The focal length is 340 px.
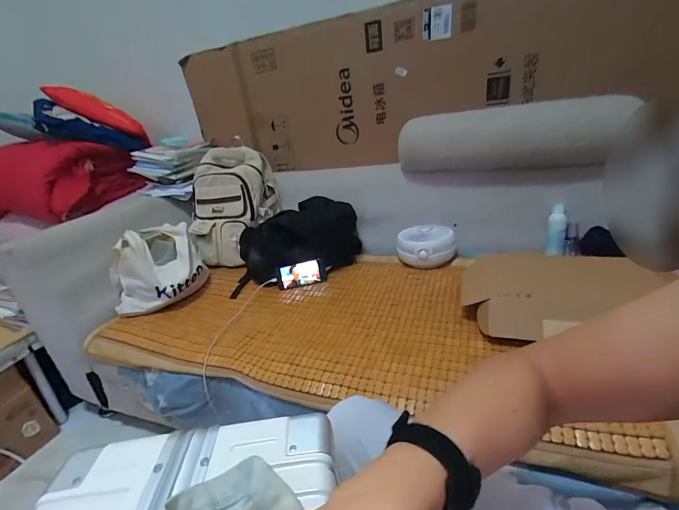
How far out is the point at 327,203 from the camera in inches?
49.15

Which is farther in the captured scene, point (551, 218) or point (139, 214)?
point (139, 214)

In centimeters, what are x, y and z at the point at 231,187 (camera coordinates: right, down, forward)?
(-41.1, -25.7, 128.0)

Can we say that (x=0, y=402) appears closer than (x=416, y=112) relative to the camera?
Yes

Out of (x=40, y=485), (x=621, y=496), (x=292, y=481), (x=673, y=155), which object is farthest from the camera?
(x=40, y=485)

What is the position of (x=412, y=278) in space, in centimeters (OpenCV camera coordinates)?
(23.7, 7.7, 108.9)

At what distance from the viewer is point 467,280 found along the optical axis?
2.737 feet

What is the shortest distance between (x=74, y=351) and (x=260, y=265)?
0.715 meters

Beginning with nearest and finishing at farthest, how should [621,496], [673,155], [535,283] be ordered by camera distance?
[621,496] → [535,283] → [673,155]

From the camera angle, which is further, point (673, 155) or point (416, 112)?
point (416, 112)

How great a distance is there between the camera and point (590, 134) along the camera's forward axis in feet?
3.524

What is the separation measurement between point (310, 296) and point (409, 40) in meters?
0.913

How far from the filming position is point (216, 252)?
1319mm

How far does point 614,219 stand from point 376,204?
756mm

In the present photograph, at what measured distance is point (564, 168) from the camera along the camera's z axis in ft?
3.655

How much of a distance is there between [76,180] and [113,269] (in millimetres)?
573

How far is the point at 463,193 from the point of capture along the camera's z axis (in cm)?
124.9

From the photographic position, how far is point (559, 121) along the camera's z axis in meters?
1.091

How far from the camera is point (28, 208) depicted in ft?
4.432

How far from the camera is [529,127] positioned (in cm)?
111.5

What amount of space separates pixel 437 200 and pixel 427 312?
0.524 meters

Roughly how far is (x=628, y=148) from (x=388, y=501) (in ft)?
4.219

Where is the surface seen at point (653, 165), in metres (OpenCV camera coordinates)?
(0.931, -0.265, 0.995)
